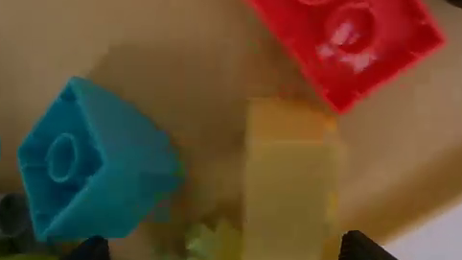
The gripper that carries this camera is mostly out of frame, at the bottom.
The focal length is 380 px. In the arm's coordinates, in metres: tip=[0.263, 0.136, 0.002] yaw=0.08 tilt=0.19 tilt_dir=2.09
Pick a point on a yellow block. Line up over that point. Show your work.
Yellow block: at (288, 196)
Going straight down, the gripper lands at: (232, 198)
Error right in the image ~ 0.015 m
Error up in the image ~ 0.017 m
Image right, in the arm's axes = (cos(yaw), sin(yaw)) = (cos(0.08), sin(0.08)) = (0.997, 0.080)
Image up, in the arm's axes = (-sin(yaw), cos(yaw)) = (-0.080, 0.997)
Move = error right * image right + error up * image up = 0.015 * (0.997, 0.080) + 0.017 * (-0.080, 0.997) = (0.014, 0.018) m
Goal = tip + move = (0.263, 0.136) + (0.014, 0.018) = (0.277, 0.154) m
Length of the move = sqrt(0.014**2 + 0.018**2) = 0.023 m
Lined up before the move (within 0.02 m)? 0.023 >= 0.02, so no
